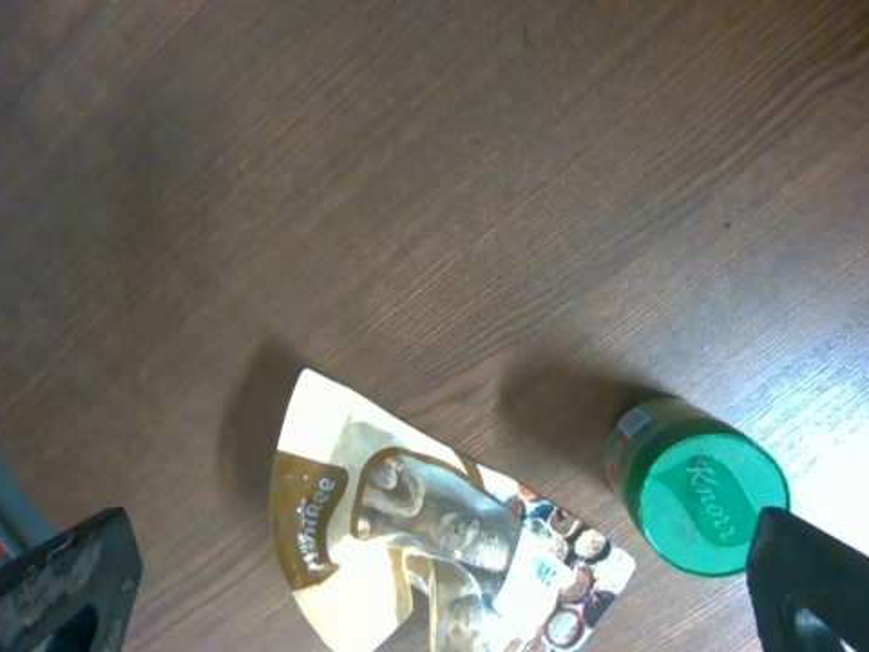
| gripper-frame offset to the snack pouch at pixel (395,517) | 3.0 cm to the left, 15.3 cm down, 17.0 cm forward |
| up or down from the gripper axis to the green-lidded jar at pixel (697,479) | Down |
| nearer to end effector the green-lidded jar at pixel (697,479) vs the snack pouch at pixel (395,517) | The green-lidded jar |
